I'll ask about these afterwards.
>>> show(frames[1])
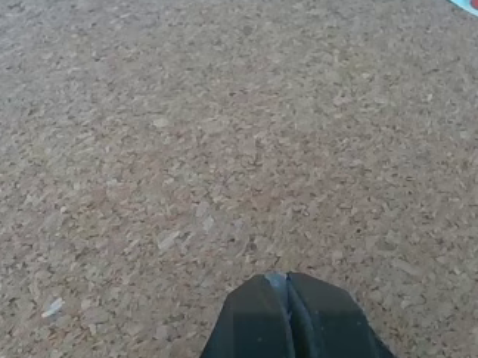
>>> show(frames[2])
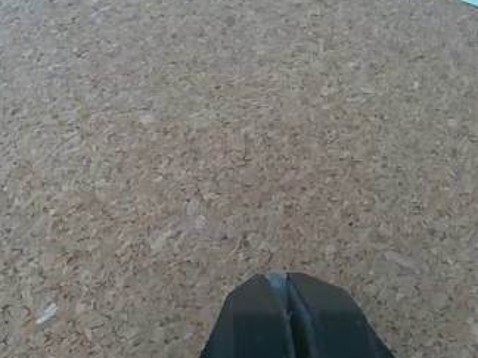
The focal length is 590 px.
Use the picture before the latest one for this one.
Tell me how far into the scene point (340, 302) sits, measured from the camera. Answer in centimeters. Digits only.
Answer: 8.5
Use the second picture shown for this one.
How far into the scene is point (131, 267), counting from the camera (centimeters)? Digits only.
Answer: 10.9
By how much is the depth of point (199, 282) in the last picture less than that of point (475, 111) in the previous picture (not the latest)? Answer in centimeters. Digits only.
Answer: 3.1
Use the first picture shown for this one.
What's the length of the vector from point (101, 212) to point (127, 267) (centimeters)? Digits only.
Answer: 1.6
